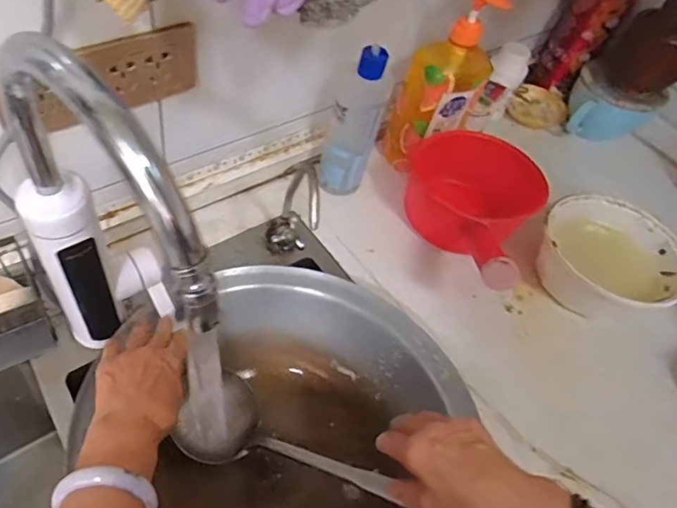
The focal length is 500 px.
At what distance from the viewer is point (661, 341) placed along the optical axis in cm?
69.1

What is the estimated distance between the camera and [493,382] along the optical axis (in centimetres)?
64.4

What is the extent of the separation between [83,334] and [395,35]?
1.709 feet

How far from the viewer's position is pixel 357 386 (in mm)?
622

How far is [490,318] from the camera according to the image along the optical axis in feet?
2.211

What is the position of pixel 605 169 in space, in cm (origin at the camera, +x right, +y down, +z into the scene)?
(42.7, -14.0, 92.5)

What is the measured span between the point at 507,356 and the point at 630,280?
0.657ft

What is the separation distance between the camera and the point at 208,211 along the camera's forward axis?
26.20 inches

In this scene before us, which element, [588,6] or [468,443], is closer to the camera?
[468,443]

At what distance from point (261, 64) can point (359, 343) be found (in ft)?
1.149

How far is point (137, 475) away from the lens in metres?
0.330

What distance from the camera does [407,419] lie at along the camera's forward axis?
1.579 ft

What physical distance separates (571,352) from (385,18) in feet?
1.515

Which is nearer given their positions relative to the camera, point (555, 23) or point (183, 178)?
point (183, 178)

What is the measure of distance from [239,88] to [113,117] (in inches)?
15.79

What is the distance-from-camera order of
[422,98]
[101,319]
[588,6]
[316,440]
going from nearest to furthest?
[101,319] → [316,440] → [422,98] → [588,6]

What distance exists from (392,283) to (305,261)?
0.370 ft

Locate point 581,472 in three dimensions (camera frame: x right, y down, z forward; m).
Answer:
(0.261, 0.243, 0.623)

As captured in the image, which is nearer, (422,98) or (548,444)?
(548,444)

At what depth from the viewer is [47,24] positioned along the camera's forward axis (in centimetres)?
37.4

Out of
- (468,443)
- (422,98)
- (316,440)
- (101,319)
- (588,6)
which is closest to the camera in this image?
(468,443)

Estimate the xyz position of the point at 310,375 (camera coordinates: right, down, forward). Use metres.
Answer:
(-0.039, 0.150, 0.628)

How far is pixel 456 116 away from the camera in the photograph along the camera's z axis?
71.9 cm
